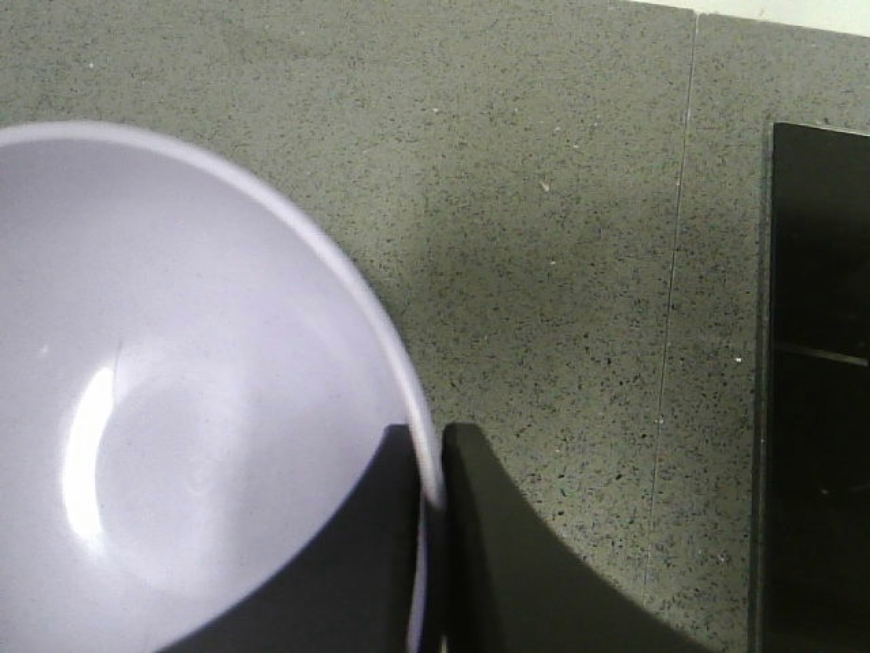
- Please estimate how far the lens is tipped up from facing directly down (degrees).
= 24
